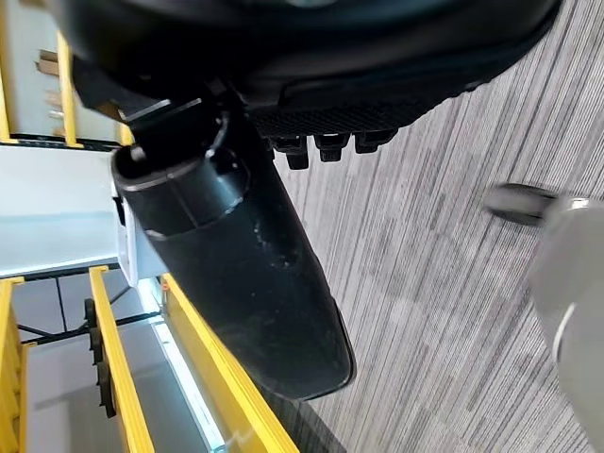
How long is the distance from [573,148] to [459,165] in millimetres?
171

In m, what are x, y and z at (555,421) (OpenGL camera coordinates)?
(0.466, -0.345, -0.507)

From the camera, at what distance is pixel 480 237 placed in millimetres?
561

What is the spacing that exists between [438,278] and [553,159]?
0.972ft

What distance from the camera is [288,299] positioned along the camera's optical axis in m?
0.07

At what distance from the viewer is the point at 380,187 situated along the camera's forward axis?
0.72m

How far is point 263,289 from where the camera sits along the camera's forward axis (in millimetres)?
67

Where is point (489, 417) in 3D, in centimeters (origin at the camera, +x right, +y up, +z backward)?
(39.3, -38.4, -58.5)

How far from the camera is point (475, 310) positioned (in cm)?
58.3

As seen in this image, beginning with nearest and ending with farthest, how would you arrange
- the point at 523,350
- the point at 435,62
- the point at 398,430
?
the point at 435,62, the point at 523,350, the point at 398,430

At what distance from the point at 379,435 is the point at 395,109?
936mm

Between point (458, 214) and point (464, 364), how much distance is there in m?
0.32

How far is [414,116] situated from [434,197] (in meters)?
0.61

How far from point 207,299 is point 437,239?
642 millimetres

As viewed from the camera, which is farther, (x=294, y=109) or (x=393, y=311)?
(x=393, y=311)

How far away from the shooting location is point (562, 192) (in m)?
0.47

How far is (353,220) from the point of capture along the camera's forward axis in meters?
0.79

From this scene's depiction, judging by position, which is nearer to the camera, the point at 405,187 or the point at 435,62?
the point at 435,62

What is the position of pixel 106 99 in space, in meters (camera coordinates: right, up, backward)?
(-0.035, 0.024, -0.051)

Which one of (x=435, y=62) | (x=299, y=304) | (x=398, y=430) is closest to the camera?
(x=435, y=62)

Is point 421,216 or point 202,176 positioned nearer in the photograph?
point 202,176

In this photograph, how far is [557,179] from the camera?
0.47m

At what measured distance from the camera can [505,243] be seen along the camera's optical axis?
0.53 meters
